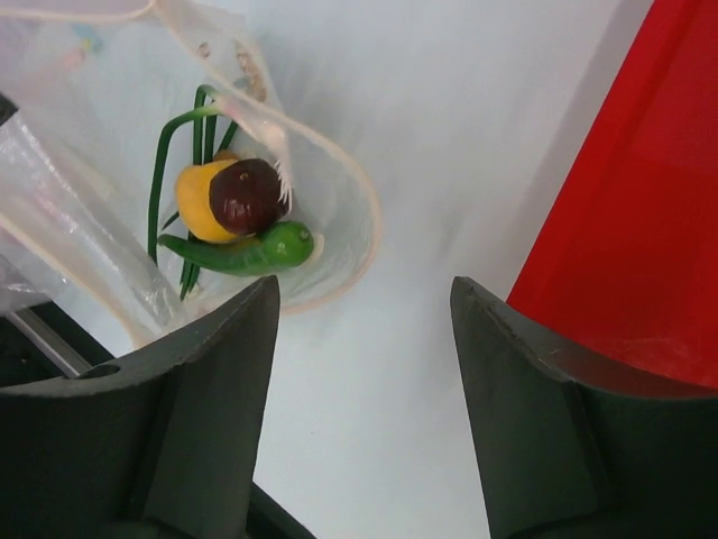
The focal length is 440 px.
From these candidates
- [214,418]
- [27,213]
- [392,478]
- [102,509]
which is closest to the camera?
[102,509]

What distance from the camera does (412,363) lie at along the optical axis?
325 millimetres

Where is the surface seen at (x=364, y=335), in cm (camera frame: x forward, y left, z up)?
(34.3, 0.0, -6.9)

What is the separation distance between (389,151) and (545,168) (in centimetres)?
12.2

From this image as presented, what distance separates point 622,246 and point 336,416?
0.235 m

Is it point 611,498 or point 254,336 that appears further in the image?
point 254,336

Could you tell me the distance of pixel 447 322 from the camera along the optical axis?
0.322 meters

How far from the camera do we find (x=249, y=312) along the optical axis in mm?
120

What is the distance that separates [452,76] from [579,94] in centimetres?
9.7

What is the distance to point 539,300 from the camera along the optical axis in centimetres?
29.4

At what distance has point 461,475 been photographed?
0.297 m

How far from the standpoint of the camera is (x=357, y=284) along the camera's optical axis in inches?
13.89

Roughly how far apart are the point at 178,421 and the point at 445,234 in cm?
27.7

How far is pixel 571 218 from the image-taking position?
0.968 feet

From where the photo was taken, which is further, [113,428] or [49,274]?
[49,274]

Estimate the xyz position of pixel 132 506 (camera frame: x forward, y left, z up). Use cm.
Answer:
(6.6, 3.6, -4.1)

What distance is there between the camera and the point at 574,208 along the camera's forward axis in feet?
0.968
